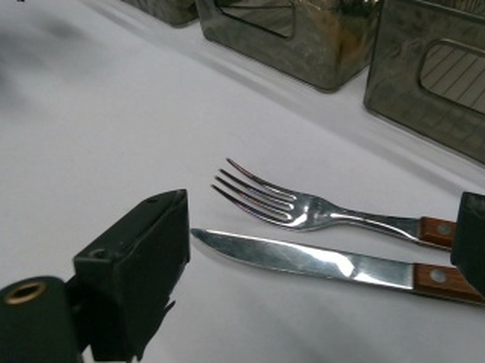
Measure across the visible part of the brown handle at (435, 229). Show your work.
Physical span ≈ 1.2 cm
Opposite edges: (433, 245), (438, 219)
Span in pixels = √((438 − 433)² + (245 − 219)²) = 26 px
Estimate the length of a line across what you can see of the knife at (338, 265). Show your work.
Physical span ≈ 1.3 cm
Opposite edges: (336, 279), (341, 252)
Span in pixels = √((341 − 336)² + (279 − 252)²) = 27 px
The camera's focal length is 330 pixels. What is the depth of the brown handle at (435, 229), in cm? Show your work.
Depth = focal length × physical span / span in pixels = 330 × 1.2 / 26 = 15.2 cm
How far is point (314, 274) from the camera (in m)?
0.152
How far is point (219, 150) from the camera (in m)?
0.208
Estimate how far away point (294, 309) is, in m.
0.143
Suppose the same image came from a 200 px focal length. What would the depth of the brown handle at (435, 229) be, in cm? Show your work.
Depth = focal length × physical span / span in pixels = 200 × 1.2 / 26 = 9.2 cm
